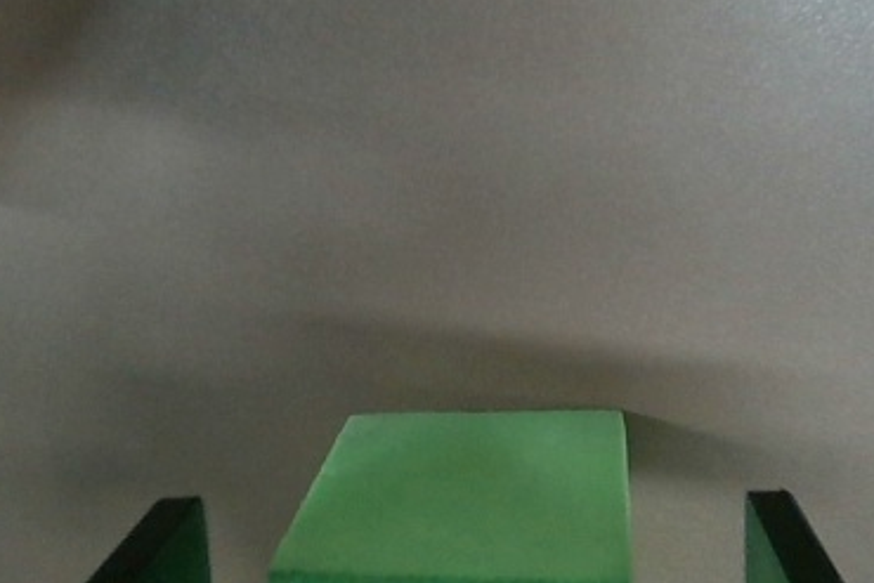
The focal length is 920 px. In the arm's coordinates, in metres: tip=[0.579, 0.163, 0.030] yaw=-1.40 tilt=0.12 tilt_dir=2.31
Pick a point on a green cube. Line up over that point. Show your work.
Green cube: pixel (459, 572)
Spot straight below the gripper: (479, 506)
Error right in the picture ≈ 0.001 m
Error up in the picture ≈ 0.006 m, after correcting for the viewing angle (in raw pixels, the point is below the landing spot)
Picture right, in the arm's axes = (cos(yaw), sin(yaw)) = (cos(-1.40), sin(-1.40)) = (0.170, -0.985)
Picture up, in the arm's axes = (-sin(yaw), cos(yaw)) = (0.985, 0.170)
Move = error right * picture right + error up * picture up = 0.001 * (0.170, -0.985) + 0.006 * (0.985, 0.170) = (0.006, 0.000) m
Target = tip + move = (0.579, 0.163) + (0.006, 0.000) = (0.585, 0.163) m
Distance to move = sqrt(0.006^2 + 0.000^2) = 0.006 m
Lined up before the move (within 0.02 m)? 0.006 < 0.02, so yes
